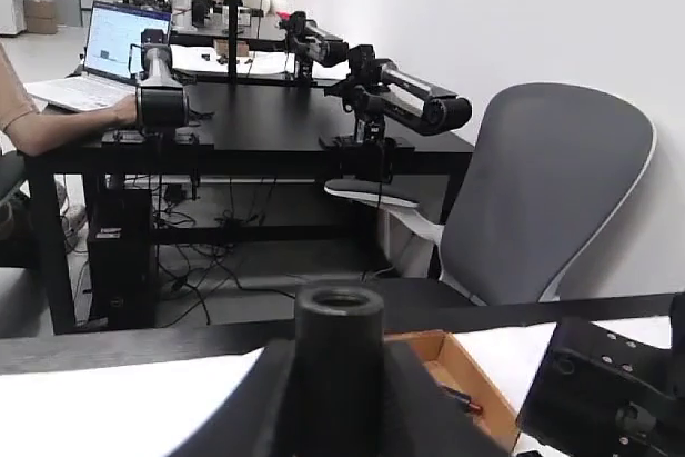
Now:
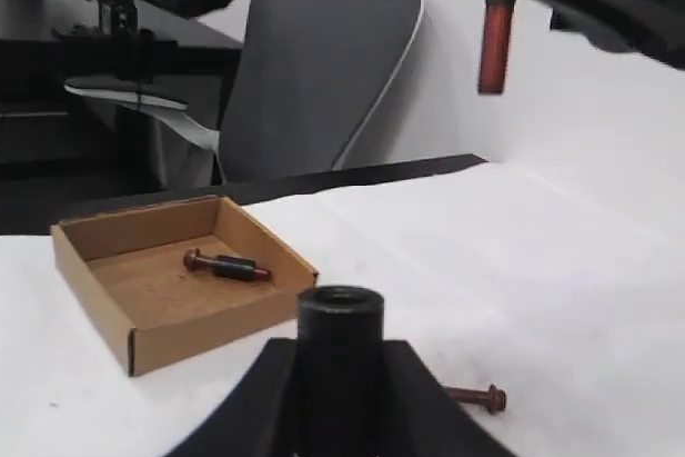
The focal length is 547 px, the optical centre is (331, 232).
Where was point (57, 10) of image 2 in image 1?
[321, 114]
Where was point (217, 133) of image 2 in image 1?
[440, 228]
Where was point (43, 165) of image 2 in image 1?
[293, 230]
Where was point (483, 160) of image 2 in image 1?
out of view
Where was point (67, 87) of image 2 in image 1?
[326, 188]
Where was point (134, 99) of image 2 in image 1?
[376, 199]
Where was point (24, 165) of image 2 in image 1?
[280, 229]
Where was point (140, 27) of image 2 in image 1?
[385, 136]
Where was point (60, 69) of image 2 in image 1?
[322, 172]
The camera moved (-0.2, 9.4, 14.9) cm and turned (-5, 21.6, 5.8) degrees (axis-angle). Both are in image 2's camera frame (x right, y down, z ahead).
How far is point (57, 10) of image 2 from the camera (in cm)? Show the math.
Same point in image 1: (321, 114)
Lens distortion: small
With the camera's turn undone = (321, 114) rotated by (5, -21.6, -5.8) degrees = (83, 63)
Parallax in y = 63 - 10 = 53 px
Pixels from centre = 63 - 232 = -169 px
Depth = (focal length * move down - pixels from centre * move ahead) / parallax = (547 * 9.4 - (-169) * 14.9) / 53 = (5141.8 - (-2518.1)) / 53 = 7659.9 / 53 = 144.5 cm
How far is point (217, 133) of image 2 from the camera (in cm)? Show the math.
Same point in image 1: (440, 228)
Lens distortion: small
With the camera's turn undone = (440, 228) rotated by (5, -21.6, -5.8) degrees = (228, 179)
Parallax in y = 179 - 133 = 46 px
Pixels from centre = 179 - 232 = -53 px
Depth = (focal length * move down - pixels from centre * move ahead) / parallax = (547 * 9.4 - (-53) * 14.9) / 46 = (5141.8 - (-789.7)) / 46 = 5931.5 / 46 = 128.9 cm
